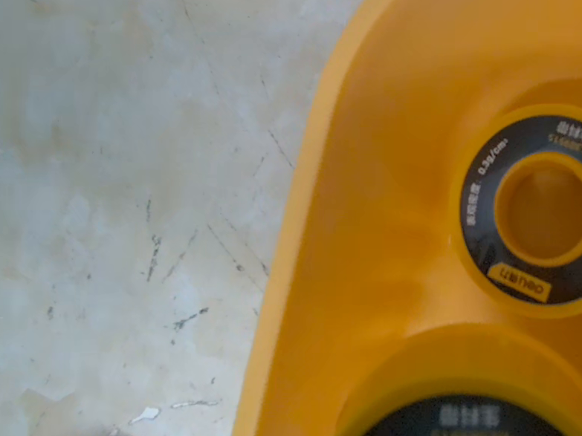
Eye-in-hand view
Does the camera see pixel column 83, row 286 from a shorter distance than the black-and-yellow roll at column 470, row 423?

Nope.

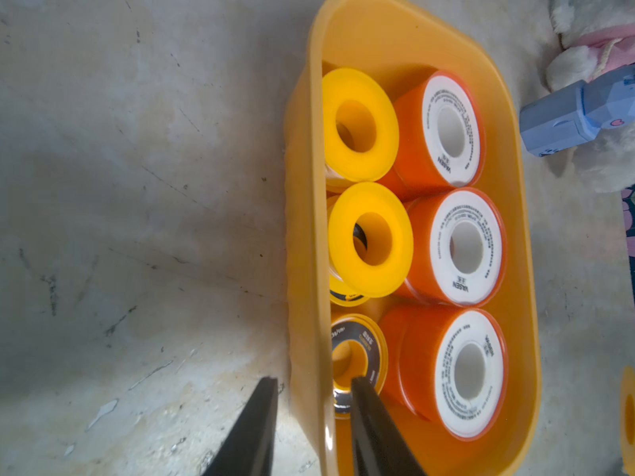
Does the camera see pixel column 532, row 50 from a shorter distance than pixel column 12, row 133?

Nope.

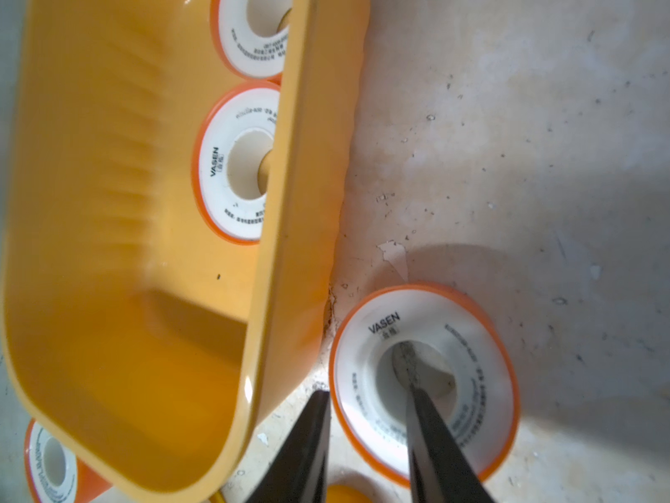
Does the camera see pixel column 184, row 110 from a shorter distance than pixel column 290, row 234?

Nope.

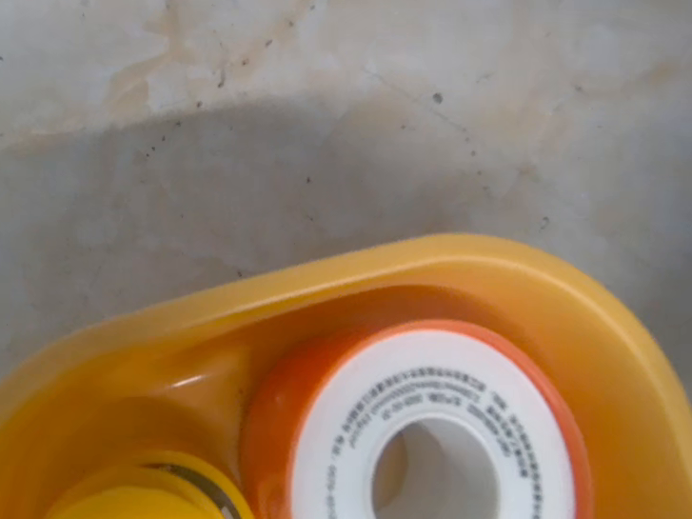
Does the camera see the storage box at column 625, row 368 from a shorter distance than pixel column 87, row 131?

Yep.

